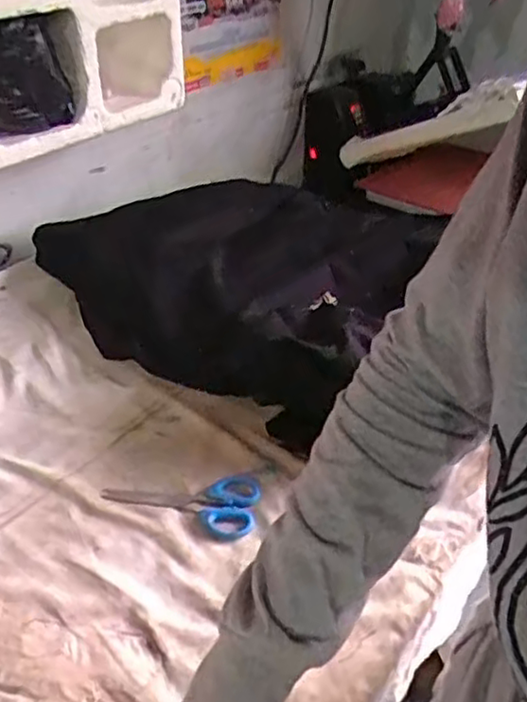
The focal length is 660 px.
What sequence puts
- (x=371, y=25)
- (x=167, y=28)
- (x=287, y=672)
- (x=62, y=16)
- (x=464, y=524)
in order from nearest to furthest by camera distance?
(x=287, y=672)
(x=464, y=524)
(x=62, y=16)
(x=167, y=28)
(x=371, y=25)

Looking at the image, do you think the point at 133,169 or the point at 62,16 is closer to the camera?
the point at 62,16

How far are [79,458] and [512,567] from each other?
0.459 metres

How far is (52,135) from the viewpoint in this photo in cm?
80.7

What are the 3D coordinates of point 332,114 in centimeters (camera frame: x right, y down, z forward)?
(15.5, -53.2, 144.6)

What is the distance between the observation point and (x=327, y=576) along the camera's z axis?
1.330 ft

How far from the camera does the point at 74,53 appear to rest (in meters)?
0.812

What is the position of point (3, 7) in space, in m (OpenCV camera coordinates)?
(-0.290, -0.383, 0.713)

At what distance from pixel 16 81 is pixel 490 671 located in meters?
0.773

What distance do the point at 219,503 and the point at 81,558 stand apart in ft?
0.428

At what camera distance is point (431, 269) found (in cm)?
40.9

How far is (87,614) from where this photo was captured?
55.9cm

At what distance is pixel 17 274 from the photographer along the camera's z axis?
2.978 feet

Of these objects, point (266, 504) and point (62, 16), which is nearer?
point (266, 504)

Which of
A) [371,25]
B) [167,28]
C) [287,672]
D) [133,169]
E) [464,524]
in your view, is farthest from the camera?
[371,25]

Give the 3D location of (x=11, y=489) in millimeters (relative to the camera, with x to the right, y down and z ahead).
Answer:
(-243, 133, 657)

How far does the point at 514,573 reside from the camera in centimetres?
36.2

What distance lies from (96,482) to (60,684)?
0.191m

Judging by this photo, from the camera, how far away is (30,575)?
1.917 feet

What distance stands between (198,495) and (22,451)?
0.188 meters

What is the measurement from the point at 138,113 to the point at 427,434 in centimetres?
70.4

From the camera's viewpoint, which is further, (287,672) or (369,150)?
(369,150)

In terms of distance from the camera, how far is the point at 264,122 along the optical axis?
4.397 feet
